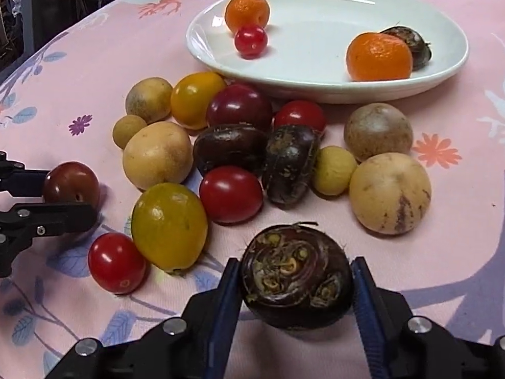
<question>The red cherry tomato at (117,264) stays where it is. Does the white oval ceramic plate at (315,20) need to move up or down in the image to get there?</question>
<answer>down</answer>
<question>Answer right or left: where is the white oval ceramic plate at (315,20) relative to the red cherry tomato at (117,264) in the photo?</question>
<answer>right</answer>
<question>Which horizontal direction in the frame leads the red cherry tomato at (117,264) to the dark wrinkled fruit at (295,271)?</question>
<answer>right</answer>
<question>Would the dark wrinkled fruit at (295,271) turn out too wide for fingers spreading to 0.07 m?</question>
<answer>No</answer>
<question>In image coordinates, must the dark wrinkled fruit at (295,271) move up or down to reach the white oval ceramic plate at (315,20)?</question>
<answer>up</answer>
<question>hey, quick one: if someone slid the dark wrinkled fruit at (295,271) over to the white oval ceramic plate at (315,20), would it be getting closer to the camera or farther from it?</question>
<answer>farther</answer>
